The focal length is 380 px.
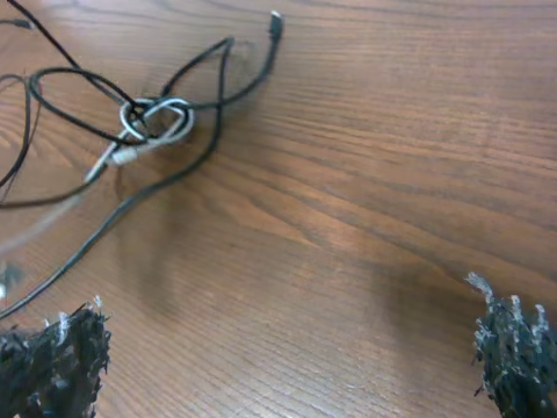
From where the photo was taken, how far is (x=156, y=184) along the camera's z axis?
31.5 centimetres

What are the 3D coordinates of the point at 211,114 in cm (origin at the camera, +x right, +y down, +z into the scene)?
(-5.8, -8.3, 33.0)

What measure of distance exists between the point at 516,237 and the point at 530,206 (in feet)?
0.066

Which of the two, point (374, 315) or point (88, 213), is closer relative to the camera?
point (374, 315)

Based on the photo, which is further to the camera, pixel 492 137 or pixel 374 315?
pixel 492 137

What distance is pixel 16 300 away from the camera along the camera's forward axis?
0.315m

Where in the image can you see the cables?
[150,119]

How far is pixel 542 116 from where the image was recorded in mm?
219

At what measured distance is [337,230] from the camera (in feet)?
0.771

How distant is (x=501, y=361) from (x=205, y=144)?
10.61 inches

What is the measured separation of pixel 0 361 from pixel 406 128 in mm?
242

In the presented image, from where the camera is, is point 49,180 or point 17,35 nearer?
point 49,180

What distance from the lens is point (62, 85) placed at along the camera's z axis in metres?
0.459

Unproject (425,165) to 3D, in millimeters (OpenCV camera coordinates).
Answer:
(91, -27, 233)

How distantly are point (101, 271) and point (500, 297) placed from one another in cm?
27.1

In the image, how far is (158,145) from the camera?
336 mm

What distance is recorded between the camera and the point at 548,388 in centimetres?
7.3

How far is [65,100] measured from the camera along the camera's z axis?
439 mm
